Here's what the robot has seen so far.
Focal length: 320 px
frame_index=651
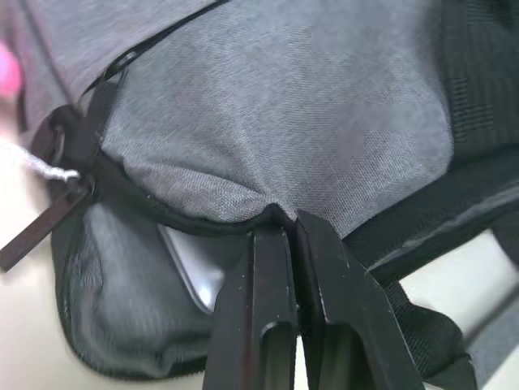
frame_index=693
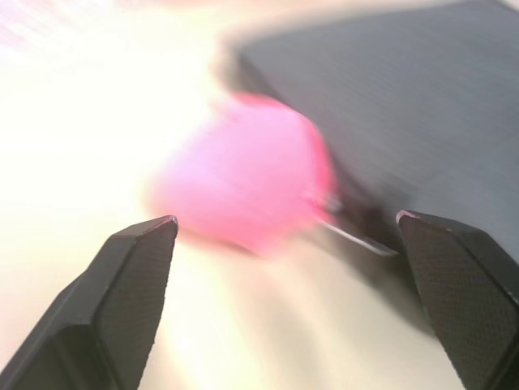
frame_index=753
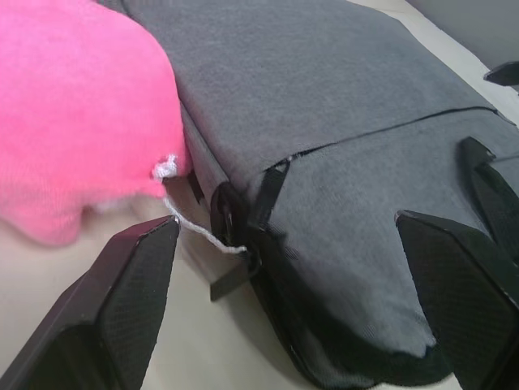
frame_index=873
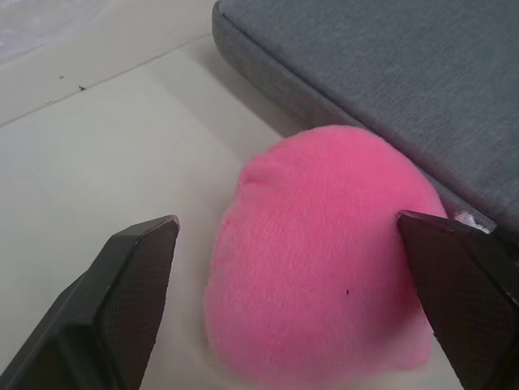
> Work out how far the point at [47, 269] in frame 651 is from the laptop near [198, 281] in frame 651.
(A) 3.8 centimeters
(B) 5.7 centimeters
(B) 5.7 centimeters
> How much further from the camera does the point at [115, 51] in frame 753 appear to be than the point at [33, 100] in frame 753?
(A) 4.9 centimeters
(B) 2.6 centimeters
(B) 2.6 centimeters
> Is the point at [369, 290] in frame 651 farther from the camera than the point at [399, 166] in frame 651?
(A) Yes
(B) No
(B) No
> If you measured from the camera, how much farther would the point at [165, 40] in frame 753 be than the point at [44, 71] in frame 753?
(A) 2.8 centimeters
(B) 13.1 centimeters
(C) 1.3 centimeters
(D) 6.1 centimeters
(D) 6.1 centimeters
